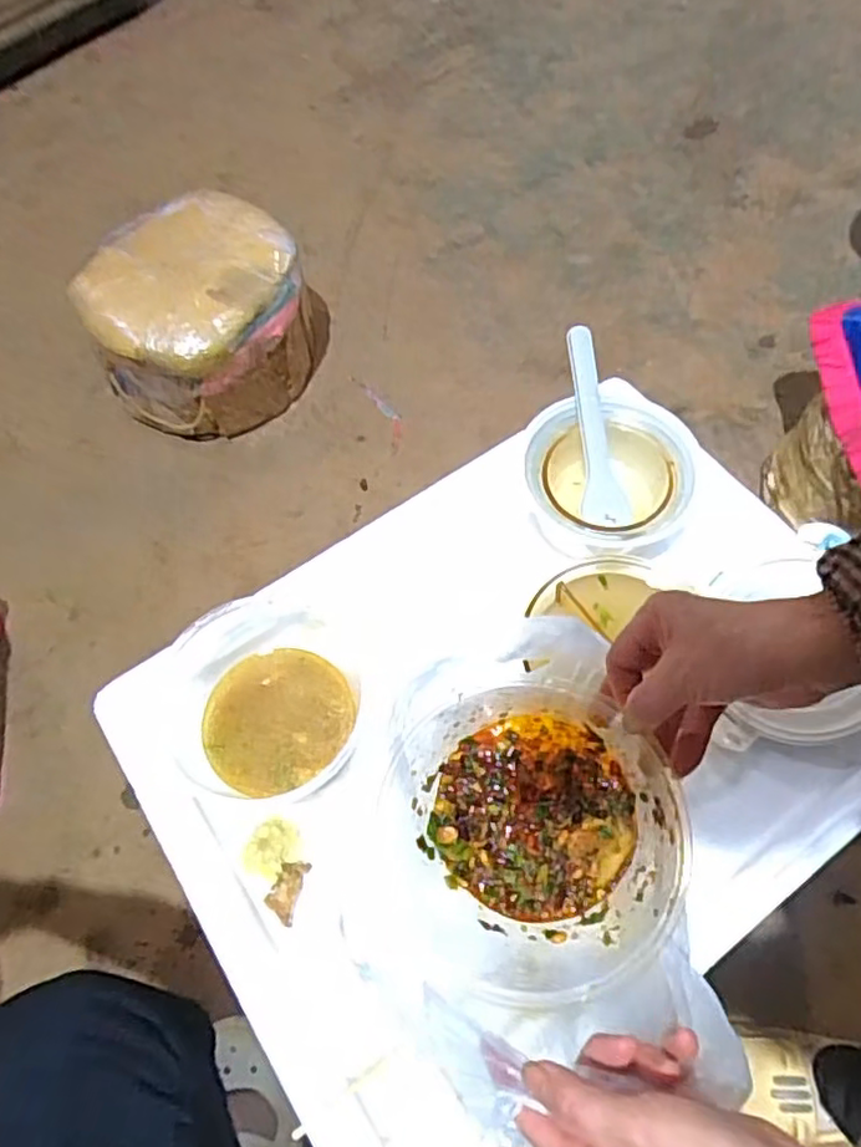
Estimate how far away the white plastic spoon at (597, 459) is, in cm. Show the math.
Opposite edges: (588, 328), (605, 528)
True size parallel to the image plane ≈ 18.8 cm
Size in the image = √((605 − 588)² + (528 − 328)²) = 201 px
Focal length ≈ 740 px
Depth = focal length × true size / size in the image = 740 × 18.8 / 201 = 69.2 cm
